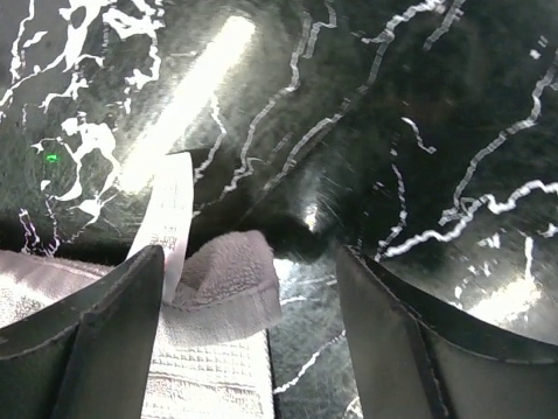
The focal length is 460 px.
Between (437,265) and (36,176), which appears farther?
(36,176)

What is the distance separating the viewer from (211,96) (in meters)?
0.157

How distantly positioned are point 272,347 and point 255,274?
0.044m

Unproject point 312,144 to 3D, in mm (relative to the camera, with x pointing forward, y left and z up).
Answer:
(152, -11, 22)

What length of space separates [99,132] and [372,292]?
12.3 cm

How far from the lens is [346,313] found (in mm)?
138

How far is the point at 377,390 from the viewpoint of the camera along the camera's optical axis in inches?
4.15

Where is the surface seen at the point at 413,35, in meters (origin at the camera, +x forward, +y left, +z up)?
(0.134, -0.039, 0.051)

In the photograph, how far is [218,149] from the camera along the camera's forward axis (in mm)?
162

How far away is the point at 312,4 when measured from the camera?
139mm

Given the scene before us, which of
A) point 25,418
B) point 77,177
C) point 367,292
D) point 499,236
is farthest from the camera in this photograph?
point 77,177

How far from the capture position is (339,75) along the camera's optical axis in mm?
143

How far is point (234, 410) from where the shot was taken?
192mm

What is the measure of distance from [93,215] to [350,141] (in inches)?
4.31

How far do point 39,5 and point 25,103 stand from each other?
0.039m

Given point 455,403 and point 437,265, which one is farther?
point 437,265

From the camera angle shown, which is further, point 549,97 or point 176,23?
point 176,23

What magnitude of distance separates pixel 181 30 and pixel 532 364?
5.63 inches

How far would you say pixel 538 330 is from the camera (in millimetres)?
150

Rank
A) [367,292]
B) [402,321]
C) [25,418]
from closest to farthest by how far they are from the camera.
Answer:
[25,418], [402,321], [367,292]

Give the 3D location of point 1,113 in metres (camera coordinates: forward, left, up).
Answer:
(0.184, 0.117, 0.040)

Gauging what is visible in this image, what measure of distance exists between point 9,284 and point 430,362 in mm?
184

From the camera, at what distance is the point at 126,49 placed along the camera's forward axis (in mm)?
160
